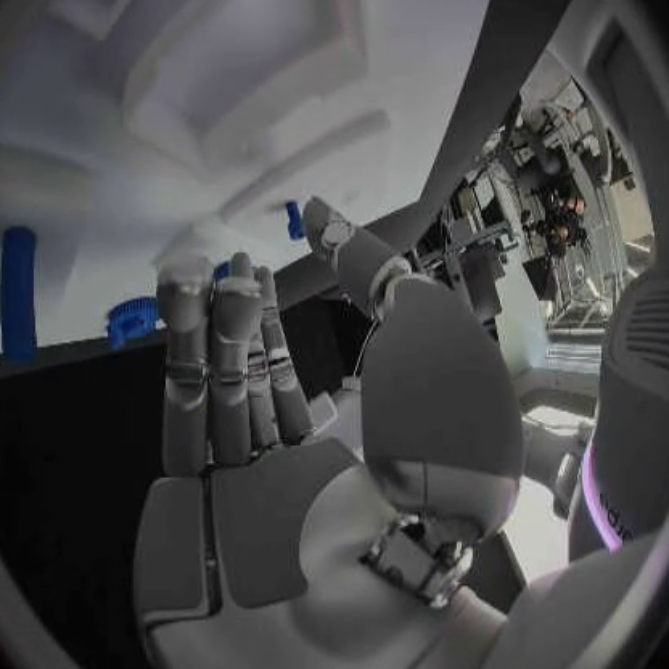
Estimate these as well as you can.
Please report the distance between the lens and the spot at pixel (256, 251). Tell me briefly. The spot at pixel (256, 251) has a depth from the camera of 18.9cm.
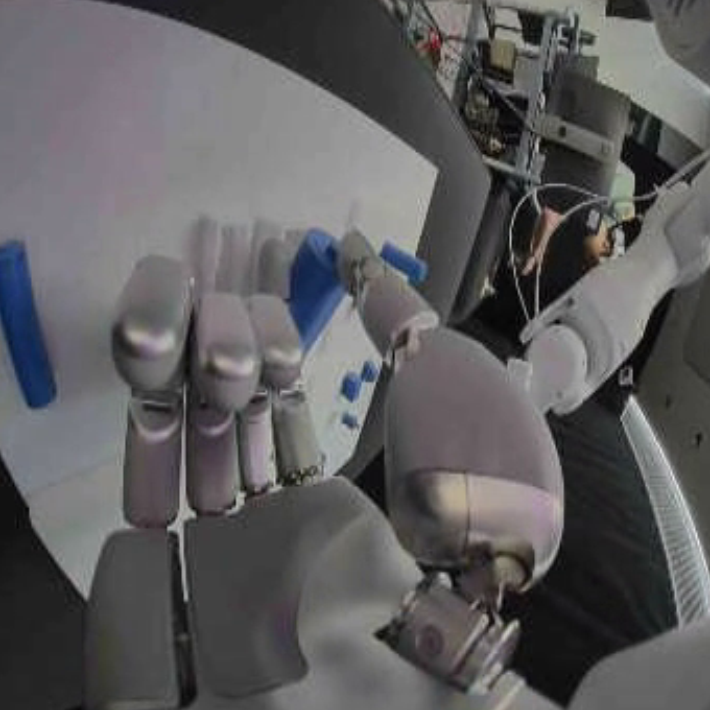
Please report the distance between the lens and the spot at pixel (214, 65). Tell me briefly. The spot at pixel (214, 65) has a depth from the camera of 8.3cm.
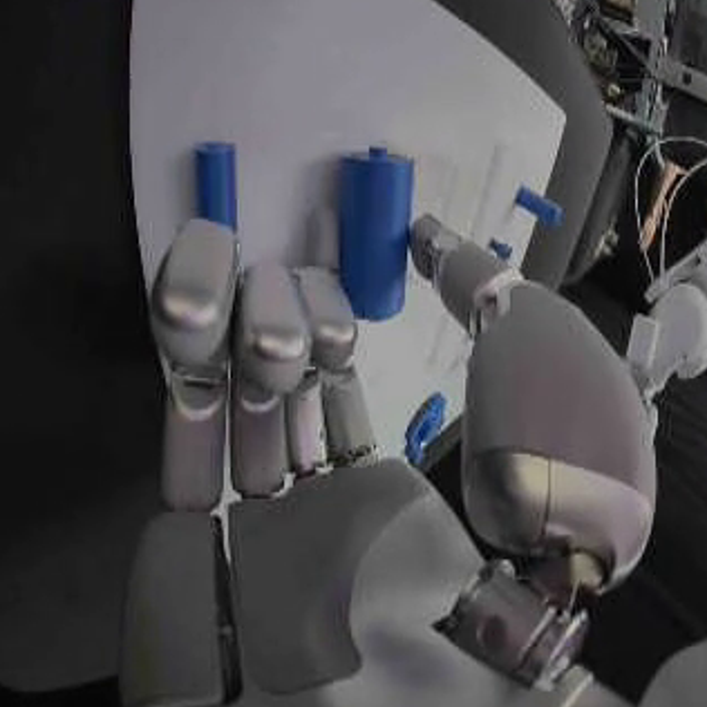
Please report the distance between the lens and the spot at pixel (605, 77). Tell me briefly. The spot at pixel (605, 77) has a depth from the camera of 81.0cm.
